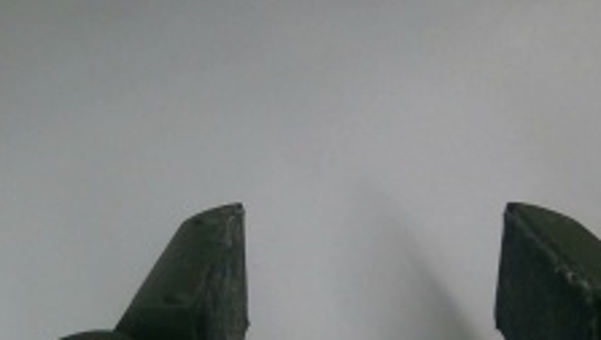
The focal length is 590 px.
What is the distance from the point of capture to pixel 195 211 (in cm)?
17.0

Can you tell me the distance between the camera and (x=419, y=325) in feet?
0.44

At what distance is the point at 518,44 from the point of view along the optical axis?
0.562ft

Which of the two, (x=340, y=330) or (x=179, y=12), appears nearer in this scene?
(x=340, y=330)

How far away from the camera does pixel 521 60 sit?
6.62 inches

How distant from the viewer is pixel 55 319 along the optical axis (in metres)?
0.16

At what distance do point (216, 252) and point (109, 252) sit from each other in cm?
9.7

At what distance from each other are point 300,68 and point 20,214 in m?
0.10

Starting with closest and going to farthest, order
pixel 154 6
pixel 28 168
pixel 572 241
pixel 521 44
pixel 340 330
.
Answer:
pixel 572 241
pixel 340 330
pixel 521 44
pixel 28 168
pixel 154 6

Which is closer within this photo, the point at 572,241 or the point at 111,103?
the point at 572,241

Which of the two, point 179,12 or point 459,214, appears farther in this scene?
point 179,12

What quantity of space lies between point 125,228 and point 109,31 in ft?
0.28

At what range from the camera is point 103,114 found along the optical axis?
7.92 inches

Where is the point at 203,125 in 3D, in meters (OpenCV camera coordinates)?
(-0.030, -0.014, 0.187)

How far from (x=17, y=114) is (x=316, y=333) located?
139mm

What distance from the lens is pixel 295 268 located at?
0.497ft

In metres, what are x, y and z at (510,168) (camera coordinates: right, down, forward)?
(0.055, 0.000, 0.150)

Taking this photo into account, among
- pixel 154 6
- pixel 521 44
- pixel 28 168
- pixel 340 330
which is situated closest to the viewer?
pixel 340 330

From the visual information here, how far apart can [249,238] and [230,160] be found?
28 mm

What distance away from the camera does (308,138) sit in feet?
0.57

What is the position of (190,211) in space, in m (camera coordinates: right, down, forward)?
(-0.032, 0.012, 0.171)

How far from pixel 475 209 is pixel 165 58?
0.391 ft

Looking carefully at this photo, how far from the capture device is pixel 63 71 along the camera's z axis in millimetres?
218
